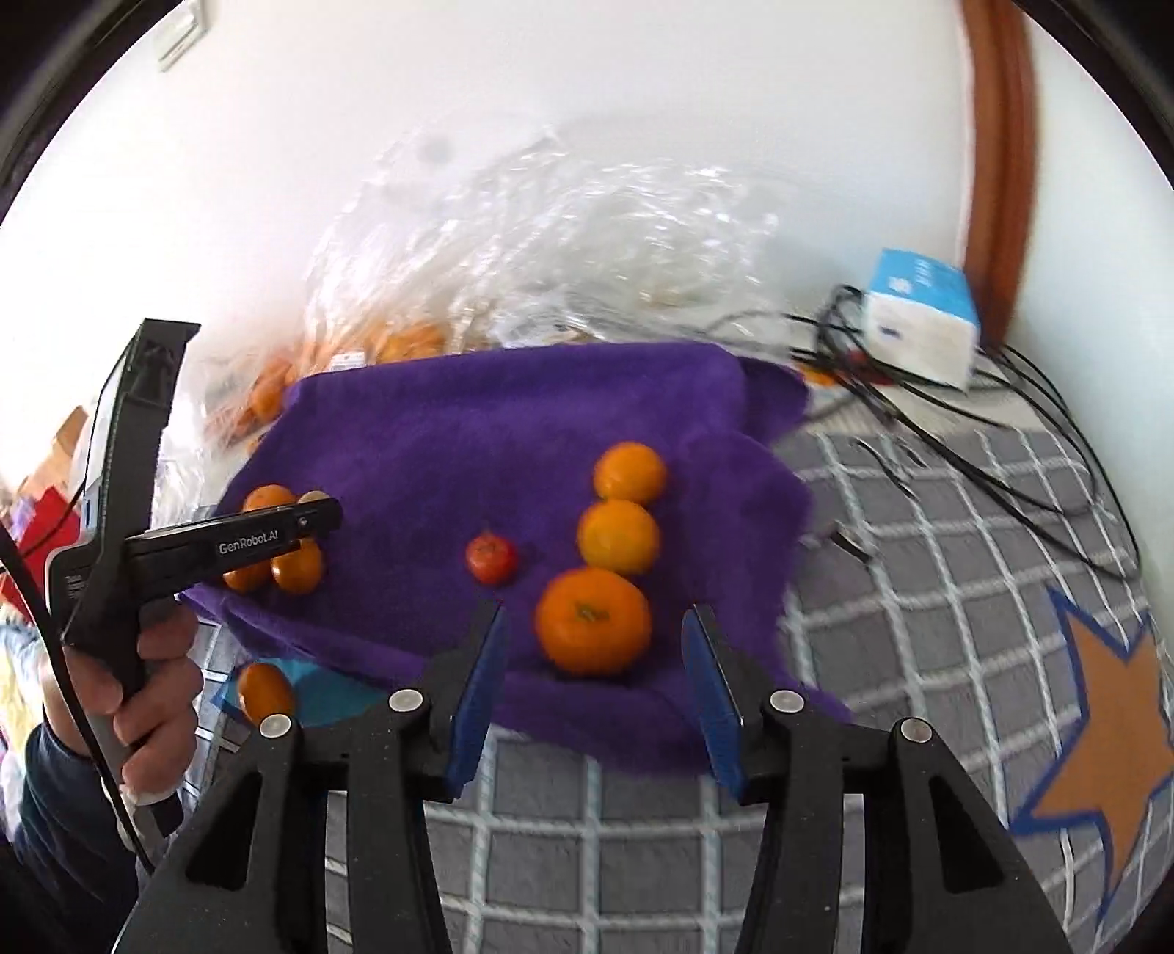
### What is the distance between the camera and the small red fruit in meters?
0.197 m

### Would a ruler show the small red fruit as wider than 0.01 m? True or false?
true

### What's the distance to the loose orange from the camera position in meters?
0.159 m

### quick check: the blue-and-white box or the grey checked cloth closer to cam?
the grey checked cloth

### Between the blue-and-white box at (921, 323) and the loose orange at (265, 694), how far is it in meters?
0.447 m

